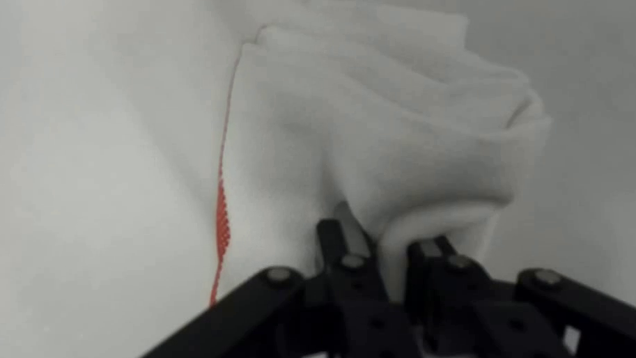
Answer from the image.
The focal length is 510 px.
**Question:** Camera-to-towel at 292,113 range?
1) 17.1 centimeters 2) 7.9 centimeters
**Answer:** 1)

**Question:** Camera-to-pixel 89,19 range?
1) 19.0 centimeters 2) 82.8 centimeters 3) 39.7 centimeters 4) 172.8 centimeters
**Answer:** 1)

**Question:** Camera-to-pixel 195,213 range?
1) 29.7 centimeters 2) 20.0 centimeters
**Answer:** 2)

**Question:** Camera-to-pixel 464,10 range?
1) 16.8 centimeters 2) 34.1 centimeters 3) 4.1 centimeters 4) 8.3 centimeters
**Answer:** 1)

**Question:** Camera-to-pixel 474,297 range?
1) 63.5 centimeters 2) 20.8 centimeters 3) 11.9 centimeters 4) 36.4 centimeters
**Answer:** 3)

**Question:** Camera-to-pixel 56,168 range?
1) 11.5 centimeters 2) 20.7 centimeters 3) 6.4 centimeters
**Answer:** 2)

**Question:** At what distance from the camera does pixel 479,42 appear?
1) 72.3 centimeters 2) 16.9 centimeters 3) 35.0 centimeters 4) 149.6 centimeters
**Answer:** 2)

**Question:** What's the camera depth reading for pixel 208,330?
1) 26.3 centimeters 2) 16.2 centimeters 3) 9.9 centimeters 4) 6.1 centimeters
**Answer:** 3)

